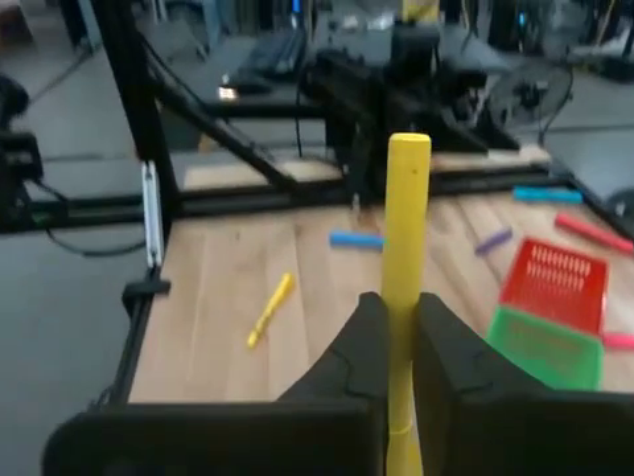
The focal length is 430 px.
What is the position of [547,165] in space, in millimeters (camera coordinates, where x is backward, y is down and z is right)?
(-817, -144, 460)

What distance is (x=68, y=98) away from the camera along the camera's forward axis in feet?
12.337

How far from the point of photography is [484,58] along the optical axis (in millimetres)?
977

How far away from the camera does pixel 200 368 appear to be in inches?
19.84

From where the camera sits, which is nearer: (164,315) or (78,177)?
(164,315)

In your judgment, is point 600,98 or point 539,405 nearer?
point 539,405

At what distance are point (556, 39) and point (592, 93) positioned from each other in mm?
1599

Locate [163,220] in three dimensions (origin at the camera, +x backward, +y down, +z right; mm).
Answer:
(-723, -29, -250)

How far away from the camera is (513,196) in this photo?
2.521 ft

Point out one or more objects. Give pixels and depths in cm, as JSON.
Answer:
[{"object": "yellow marker", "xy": [404, 210], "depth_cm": 9.3}]

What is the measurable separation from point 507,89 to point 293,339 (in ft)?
9.221

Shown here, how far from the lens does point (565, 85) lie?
267.4cm

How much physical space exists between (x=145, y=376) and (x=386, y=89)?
48.8 cm

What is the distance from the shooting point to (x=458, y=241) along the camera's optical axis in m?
0.670

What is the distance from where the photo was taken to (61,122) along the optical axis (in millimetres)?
3337

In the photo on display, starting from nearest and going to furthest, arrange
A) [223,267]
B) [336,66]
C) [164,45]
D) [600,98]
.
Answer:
[223,267], [336,66], [600,98], [164,45]

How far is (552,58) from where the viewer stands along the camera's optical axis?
459.0 cm

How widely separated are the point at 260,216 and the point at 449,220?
324mm
